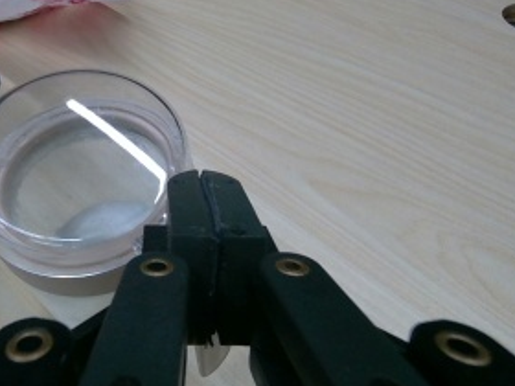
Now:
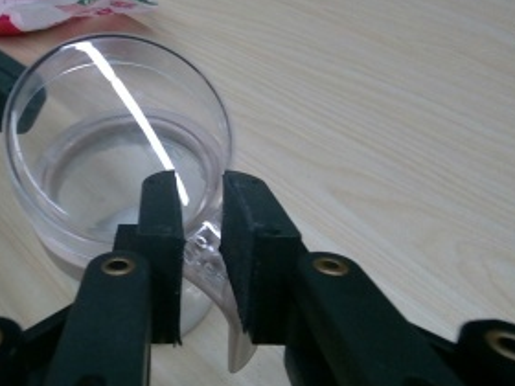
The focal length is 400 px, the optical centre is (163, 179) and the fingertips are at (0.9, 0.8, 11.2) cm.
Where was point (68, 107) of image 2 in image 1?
[34, 96]
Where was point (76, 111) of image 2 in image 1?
[41, 100]
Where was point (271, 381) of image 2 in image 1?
[245, 381]
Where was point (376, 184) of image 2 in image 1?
[356, 174]
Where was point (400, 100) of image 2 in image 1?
[381, 87]
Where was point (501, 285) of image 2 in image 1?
[481, 275]
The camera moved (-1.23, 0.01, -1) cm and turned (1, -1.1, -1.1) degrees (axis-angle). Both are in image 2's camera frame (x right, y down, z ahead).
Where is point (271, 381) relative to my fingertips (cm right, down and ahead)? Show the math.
Match in image 1: (245, 381)
Lens distortion: small
With the camera's turn undone = (245, 381) rotated by (-1, 1.1, 1.1) degrees = (250, 392)
Disparity in x = 250 - 271 = -21 px
Pixels from centre = 250 - 163 = 87 px
Depth = (focal length × move right - pixels from centre × move ahead) / disparity = (400 × (-1.23) - 87 × (-1)) / (-21) = (-492 - (-87)) / (-21) = -405 / (-21) = 19.3 cm
Right of the camera = (x - centre x) × depth / focal length = (271 - 163) × 19.3 / 400 = 5.2 cm
Down from the camera = (y - centre y) × depth / focal length = (381 - 179) × 19.3 / 400 = 9.7 cm
Offset = (right, down, depth) - fingertips = (5.2, 9.7, 19.3) - (0.9, 0.8, 11.2) = (4.3, 8.9, 8.1) cm
Between the fingers? no
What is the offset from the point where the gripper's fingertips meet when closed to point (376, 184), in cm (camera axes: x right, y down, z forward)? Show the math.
Match in image 1: (356, 174)
Lens distortion: small, but the parallax is too slight for a reliable depth
Estimated depth ≈ 25.9 cm
Right of the camera = (x - centre x) × depth / focal length = (376 - 163) × 25.9 / 400 = 13.8 cm
Down from the camera = (y - centre y) × depth / focal length = (184 - 179) × 25.9 / 400 = 0.3 cm
Offset = (right, down, depth) - fingertips = (13.8, 0.3, 25.9) - (0.9, 0.8, 11.2) = (12.9, -0.5, 14.7) cm
Between the fingers? no
